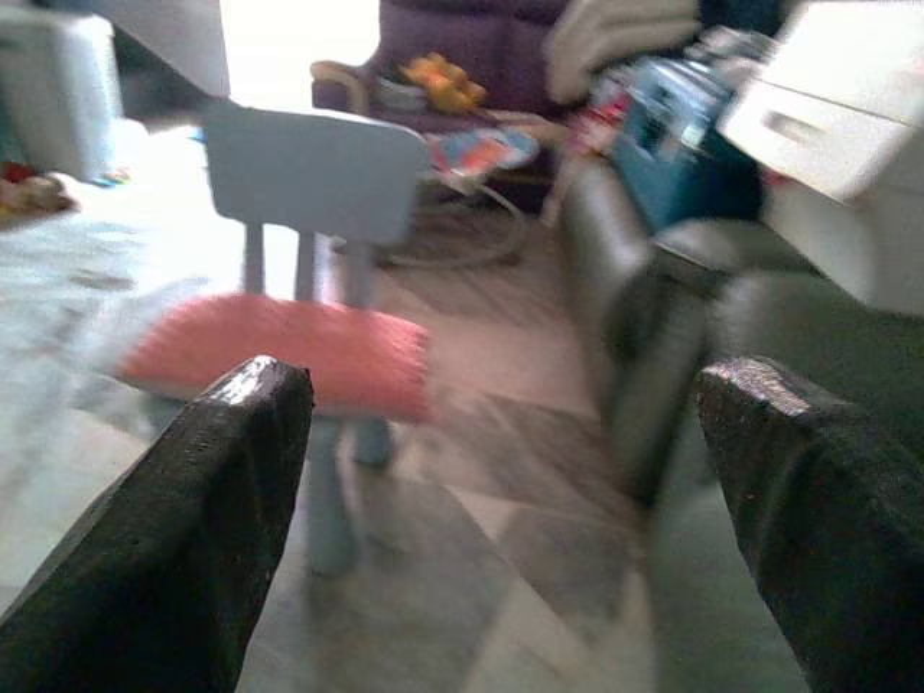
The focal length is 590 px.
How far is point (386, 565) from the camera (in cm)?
96.2
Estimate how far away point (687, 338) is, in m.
0.87
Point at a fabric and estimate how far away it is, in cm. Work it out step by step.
Pixel: (364, 357)
Opposite edges: (145, 338), (426, 367)
Span in the image = √((426 - 145)² + (367 - 338)²) = 282 px
Actual span ≈ 40.1 cm
Distance = focal length · actual span / span in the image = 590 · 40.1 / 282 = 83.9 cm
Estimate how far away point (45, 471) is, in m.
1.05
